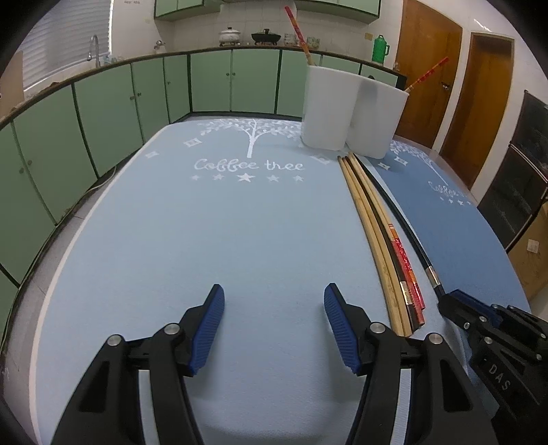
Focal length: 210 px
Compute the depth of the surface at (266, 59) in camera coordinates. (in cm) 143.6 centimetres
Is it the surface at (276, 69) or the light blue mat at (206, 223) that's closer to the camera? the light blue mat at (206, 223)
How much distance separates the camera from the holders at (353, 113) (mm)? 245 millimetres
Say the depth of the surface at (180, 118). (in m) 1.752 metres
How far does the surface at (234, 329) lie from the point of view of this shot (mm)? 114 millimetres
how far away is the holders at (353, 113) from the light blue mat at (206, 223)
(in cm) 24.4 centimetres
